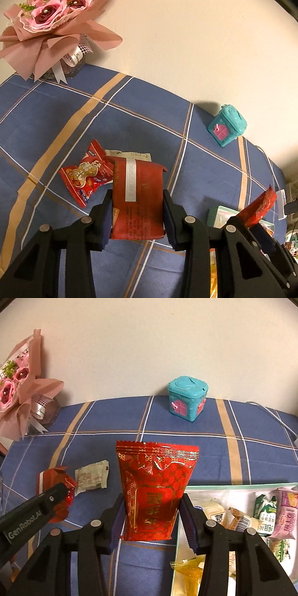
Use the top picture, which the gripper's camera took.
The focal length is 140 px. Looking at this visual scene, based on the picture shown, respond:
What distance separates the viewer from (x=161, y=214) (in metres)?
0.097

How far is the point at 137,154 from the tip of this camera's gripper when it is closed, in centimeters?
12.0

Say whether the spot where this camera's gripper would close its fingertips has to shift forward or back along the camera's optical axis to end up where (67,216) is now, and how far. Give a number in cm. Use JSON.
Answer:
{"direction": "forward", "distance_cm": 4.2}

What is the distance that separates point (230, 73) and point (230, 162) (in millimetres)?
236

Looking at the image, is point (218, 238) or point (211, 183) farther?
point (211, 183)

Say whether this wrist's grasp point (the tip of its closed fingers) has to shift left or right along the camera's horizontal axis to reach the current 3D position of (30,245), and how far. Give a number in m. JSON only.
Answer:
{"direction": "left", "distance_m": 0.048}

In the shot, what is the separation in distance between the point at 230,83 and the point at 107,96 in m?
0.330

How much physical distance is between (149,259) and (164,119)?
0.952ft

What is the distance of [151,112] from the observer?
0.325 metres

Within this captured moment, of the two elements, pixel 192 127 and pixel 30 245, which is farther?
pixel 192 127

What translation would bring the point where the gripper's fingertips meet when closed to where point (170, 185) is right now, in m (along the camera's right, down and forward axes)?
(0.052, 0.023, 0.121)

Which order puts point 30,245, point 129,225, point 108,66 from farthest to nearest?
point 108,66, point 129,225, point 30,245

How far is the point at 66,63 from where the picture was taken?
0.229 meters

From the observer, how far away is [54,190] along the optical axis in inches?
7.15

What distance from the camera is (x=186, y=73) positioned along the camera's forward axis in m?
0.339

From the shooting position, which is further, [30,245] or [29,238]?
[29,238]

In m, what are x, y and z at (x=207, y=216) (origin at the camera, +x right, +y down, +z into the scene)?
(0.118, 0.130, 0.238)

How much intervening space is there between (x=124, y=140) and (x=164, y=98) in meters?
0.184

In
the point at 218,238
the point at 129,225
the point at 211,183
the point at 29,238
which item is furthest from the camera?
the point at 211,183

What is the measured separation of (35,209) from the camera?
15.4 cm

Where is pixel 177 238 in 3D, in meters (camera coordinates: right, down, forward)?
(0.017, 0.048, 0.064)

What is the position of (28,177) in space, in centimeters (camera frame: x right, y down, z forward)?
(-20.5, 4.7, 17.3)

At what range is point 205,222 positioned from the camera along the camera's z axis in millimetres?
231

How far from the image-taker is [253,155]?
1.278 feet

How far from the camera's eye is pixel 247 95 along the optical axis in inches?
12.38

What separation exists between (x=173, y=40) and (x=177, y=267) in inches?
19.16

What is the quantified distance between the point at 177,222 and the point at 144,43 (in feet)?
1.305
